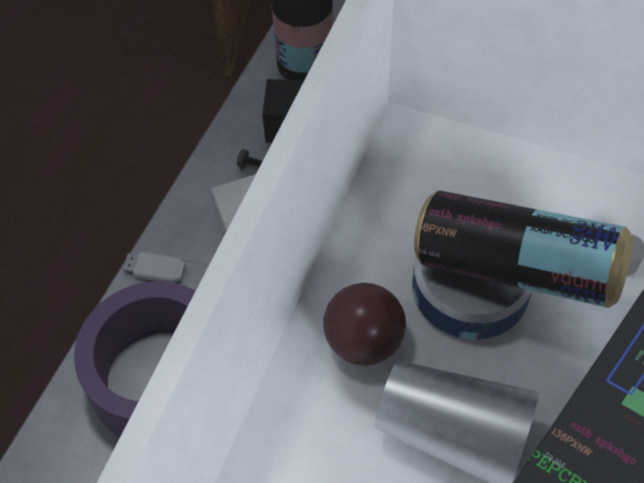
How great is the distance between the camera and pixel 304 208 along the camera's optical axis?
0.663 metres

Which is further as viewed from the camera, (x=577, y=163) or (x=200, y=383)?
(x=577, y=163)

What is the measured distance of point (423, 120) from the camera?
81.4cm

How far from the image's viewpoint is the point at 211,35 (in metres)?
1.694

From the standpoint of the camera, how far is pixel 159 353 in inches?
28.00

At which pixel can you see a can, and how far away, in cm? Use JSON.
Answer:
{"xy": [524, 247], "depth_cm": 63.4}

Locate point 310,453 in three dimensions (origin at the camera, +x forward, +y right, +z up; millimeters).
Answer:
(667, -8, -141)

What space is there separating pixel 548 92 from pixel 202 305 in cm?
34.4

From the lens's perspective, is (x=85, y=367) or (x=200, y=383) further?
(x=85, y=367)

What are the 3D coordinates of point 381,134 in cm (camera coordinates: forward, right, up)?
(80.7, 4.8, 8.7)

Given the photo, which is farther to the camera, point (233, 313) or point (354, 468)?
point (354, 468)

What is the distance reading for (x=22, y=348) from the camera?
1391mm

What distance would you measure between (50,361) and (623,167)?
883 millimetres

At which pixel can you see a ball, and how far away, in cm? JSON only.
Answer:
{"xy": [364, 324], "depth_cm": 65.7}

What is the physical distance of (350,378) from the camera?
69.5 centimetres

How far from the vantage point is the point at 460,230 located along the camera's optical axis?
0.651m

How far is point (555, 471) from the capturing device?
0.485 metres

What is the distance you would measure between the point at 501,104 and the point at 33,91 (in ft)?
3.499

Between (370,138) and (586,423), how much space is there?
367 mm
